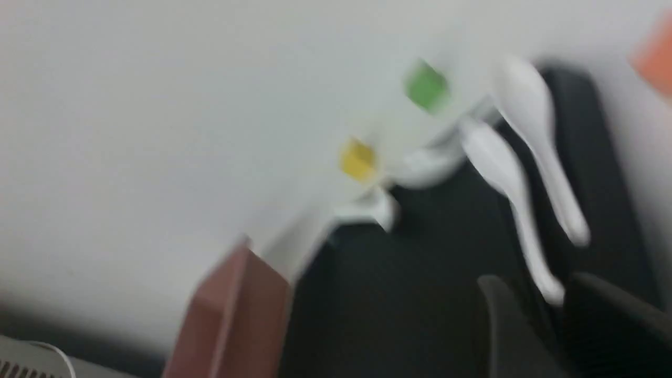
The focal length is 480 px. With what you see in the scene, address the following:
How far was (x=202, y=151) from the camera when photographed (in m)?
0.75

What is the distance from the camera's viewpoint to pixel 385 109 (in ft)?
2.25

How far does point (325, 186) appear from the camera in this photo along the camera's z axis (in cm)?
78.6

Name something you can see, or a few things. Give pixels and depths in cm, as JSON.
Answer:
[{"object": "tray", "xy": [409, 294], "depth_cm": 46.2}]

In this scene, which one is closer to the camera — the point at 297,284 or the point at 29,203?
the point at 297,284

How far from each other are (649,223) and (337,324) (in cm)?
36.0

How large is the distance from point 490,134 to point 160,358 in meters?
1.17

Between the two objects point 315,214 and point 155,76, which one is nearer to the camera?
point 155,76

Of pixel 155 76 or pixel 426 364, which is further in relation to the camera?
pixel 155 76

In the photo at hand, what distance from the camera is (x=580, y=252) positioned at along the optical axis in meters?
0.32

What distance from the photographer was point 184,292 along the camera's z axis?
1.04m

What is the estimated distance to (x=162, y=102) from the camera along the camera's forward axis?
687 mm

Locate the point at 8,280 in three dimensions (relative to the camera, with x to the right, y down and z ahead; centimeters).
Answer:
(-71.9, 17.6, 101.7)

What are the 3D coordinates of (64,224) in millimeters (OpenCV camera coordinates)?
(-523, 51, 889)

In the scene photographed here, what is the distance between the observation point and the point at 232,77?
2.145 feet

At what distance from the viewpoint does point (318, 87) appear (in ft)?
2.17

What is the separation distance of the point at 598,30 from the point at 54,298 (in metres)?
1.15

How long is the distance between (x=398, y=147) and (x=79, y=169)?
536 millimetres
